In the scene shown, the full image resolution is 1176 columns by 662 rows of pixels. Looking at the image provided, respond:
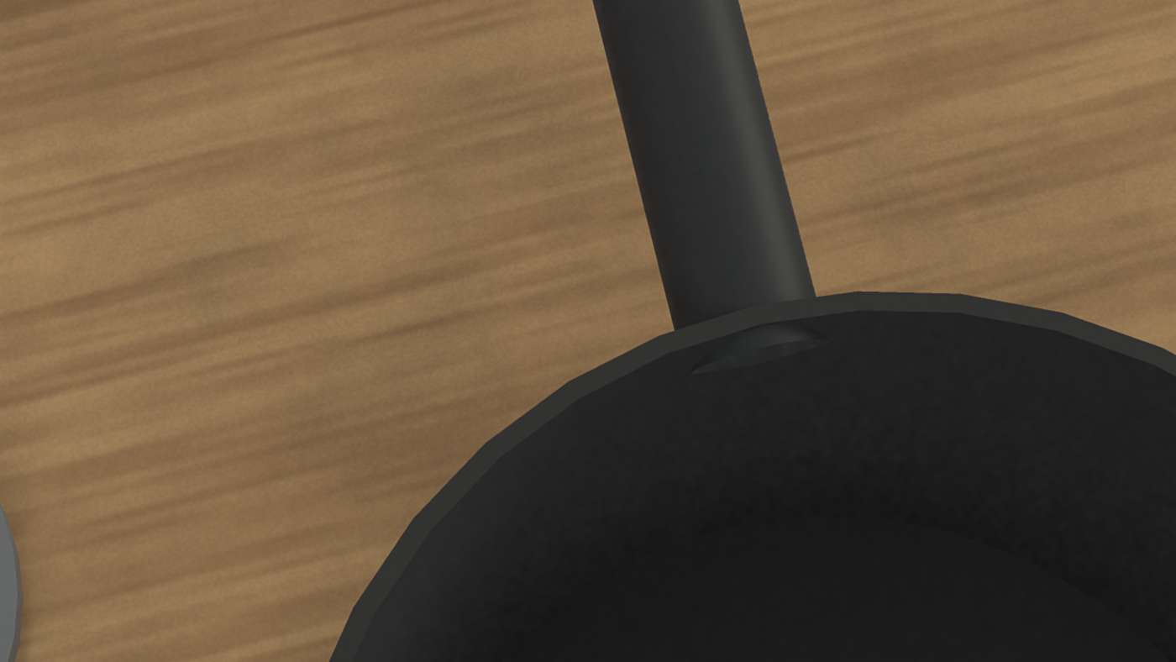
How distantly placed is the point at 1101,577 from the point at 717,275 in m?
0.11

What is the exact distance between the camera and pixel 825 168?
419mm

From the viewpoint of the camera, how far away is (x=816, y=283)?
0.41 metres

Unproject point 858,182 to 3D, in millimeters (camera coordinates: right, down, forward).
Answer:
(54, -29, 418)

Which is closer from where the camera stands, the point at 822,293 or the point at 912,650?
the point at 912,650

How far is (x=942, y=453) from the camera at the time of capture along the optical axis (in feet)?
1.16

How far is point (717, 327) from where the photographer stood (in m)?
0.30

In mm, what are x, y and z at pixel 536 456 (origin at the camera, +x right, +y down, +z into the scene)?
(-7, 18, 306)

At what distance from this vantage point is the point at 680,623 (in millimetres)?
380

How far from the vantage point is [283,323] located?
406 millimetres

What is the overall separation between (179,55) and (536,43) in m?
0.07

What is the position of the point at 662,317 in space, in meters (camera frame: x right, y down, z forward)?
(0.014, -0.003, 0.407)

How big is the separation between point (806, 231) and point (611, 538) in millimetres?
84

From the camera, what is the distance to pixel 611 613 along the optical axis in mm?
380

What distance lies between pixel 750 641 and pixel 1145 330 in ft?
0.33

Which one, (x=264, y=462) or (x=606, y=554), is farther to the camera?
(x=264, y=462)

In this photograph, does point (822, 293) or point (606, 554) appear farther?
point (822, 293)

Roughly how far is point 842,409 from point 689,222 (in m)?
0.05

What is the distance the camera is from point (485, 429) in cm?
39.8

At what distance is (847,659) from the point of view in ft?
1.24

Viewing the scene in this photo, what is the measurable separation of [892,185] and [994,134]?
2.4cm
